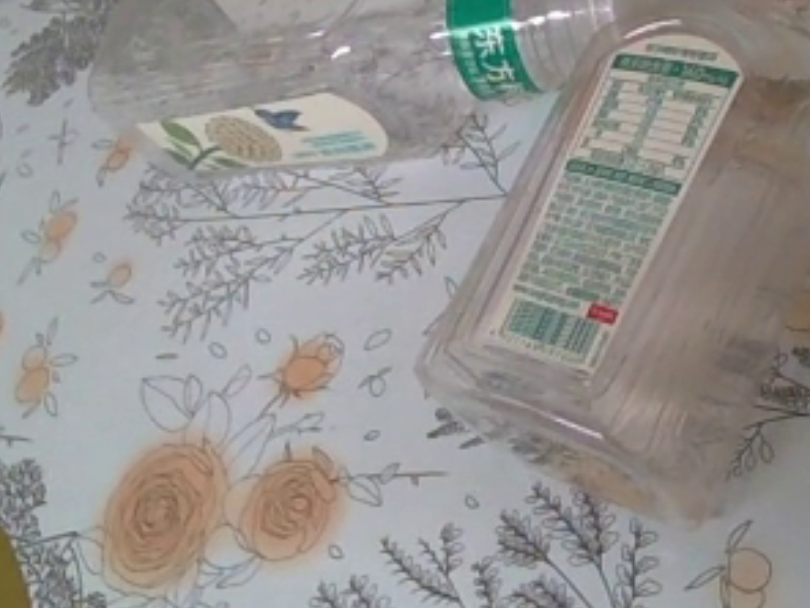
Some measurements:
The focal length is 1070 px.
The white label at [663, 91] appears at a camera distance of 22.5 cm.
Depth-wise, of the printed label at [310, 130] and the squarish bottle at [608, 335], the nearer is the squarish bottle.
